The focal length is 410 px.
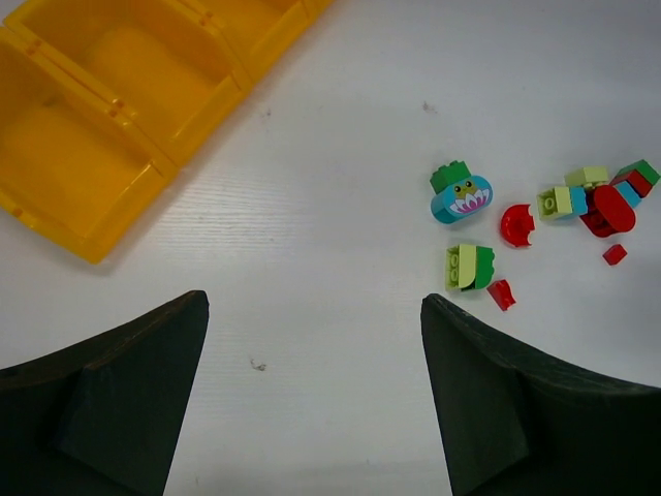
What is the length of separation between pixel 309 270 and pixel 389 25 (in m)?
0.33

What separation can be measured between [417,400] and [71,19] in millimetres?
512

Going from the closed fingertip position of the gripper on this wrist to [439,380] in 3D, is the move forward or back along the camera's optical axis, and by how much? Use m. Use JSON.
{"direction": "back", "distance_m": 0.025}

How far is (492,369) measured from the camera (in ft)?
0.28

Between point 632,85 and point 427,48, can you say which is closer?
point 427,48

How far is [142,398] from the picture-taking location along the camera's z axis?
0.325 ft

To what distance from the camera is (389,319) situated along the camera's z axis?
43.3 centimetres

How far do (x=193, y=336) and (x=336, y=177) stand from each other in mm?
341

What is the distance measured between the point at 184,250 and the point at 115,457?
0.34 meters

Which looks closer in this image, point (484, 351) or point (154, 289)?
point (484, 351)

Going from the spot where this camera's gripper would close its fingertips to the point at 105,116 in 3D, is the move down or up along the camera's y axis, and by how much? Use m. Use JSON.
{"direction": "up", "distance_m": 0.137}

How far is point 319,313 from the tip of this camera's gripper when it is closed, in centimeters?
27.6

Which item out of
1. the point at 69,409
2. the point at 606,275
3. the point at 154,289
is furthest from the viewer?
the point at 606,275

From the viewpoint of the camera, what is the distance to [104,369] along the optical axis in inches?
3.25

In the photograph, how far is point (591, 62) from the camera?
0.54 meters

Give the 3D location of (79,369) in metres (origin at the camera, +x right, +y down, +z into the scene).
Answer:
(-0.048, 0.022, 0.077)

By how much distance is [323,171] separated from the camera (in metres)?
0.45

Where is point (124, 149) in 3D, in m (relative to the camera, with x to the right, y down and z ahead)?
(-0.204, -0.106, 0.405)

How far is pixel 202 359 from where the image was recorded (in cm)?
39.5

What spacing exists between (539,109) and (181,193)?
454 millimetres

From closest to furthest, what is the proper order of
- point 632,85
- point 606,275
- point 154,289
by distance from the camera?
point 154,289
point 606,275
point 632,85

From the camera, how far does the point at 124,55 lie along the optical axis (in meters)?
0.43

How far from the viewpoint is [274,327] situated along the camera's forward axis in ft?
1.35

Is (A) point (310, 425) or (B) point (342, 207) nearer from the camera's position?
(A) point (310, 425)

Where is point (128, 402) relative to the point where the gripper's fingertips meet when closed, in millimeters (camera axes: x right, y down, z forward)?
(-40, 17, -57)

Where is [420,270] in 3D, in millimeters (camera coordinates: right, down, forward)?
(105, 17, 449)

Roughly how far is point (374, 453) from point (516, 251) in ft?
0.91
